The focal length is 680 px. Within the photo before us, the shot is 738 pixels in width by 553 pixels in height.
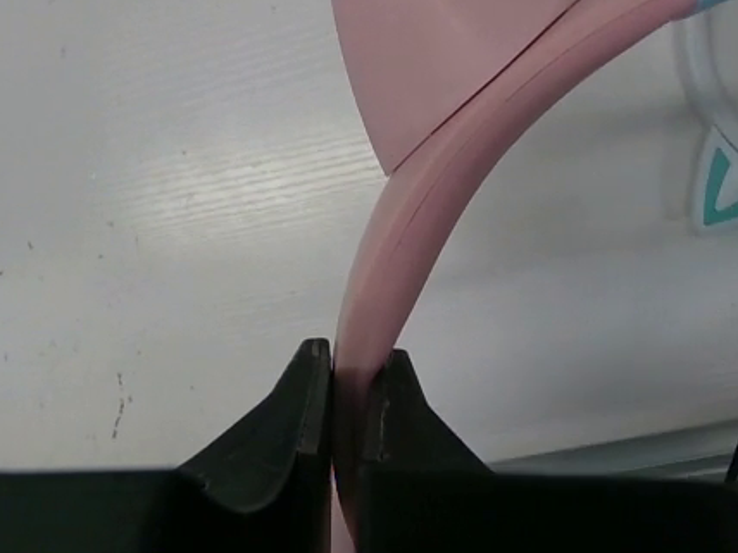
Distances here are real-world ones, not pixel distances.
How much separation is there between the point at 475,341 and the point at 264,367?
0.118 metres

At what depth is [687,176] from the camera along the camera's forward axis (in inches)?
13.18

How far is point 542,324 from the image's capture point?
35.6cm

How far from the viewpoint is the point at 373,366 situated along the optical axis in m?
0.120

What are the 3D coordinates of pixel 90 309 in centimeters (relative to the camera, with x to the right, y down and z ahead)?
(-15.9, 1.9, 39.0)

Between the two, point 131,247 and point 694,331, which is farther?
point 131,247

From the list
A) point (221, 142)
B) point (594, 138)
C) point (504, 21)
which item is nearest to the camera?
point (504, 21)

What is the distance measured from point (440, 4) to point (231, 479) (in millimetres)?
78

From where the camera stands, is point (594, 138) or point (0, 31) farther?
point (0, 31)

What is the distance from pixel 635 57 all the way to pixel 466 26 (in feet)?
0.863

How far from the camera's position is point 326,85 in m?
0.354

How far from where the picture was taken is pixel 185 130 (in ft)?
1.208

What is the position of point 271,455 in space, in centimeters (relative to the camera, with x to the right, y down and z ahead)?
(-1.2, 2.2, 8.3)

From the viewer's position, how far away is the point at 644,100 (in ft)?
1.092

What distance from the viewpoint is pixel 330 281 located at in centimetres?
36.9

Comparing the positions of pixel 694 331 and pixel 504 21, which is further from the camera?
pixel 694 331

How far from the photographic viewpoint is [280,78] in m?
0.357

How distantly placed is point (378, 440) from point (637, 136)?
295 mm

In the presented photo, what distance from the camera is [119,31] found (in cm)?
36.6

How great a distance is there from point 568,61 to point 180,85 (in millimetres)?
302

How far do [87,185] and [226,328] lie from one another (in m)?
0.111

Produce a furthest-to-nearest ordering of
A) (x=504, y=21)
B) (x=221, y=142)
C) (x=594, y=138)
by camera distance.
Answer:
1. (x=221, y=142)
2. (x=594, y=138)
3. (x=504, y=21)

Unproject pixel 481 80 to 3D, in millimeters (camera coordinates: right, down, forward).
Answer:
(18, -31, 105)
